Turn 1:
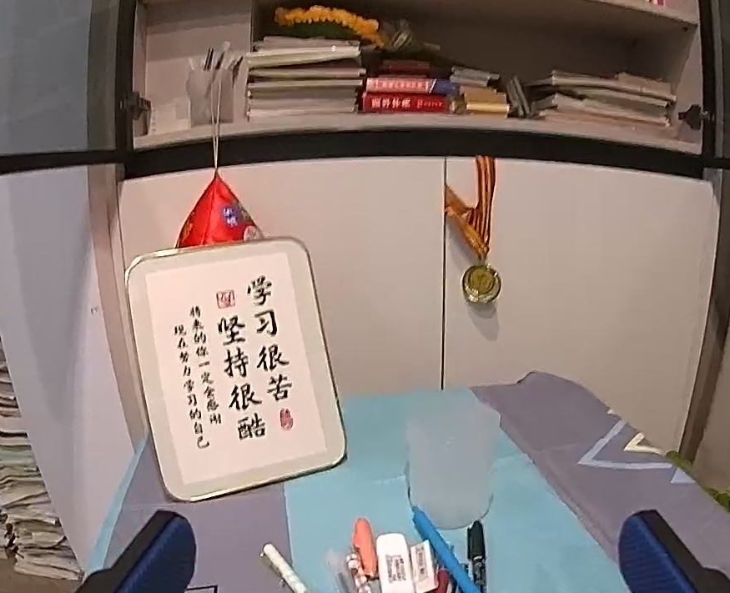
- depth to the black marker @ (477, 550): 362 millimetres
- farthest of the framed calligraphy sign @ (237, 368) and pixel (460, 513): The framed calligraphy sign @ (237, 368)
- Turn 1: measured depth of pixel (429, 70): 907 millimetres
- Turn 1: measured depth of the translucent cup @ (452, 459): 385 millimetres
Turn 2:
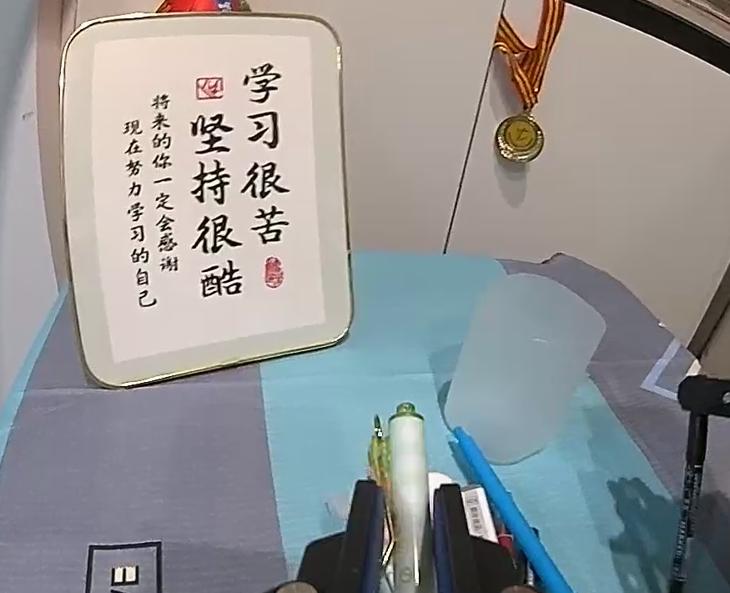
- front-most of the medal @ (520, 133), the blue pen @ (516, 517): The blue pen
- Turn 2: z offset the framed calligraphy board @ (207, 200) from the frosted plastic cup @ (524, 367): 61 millimetres
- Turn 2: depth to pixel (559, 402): 278 millimetres
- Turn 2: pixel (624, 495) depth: 278 millimetres
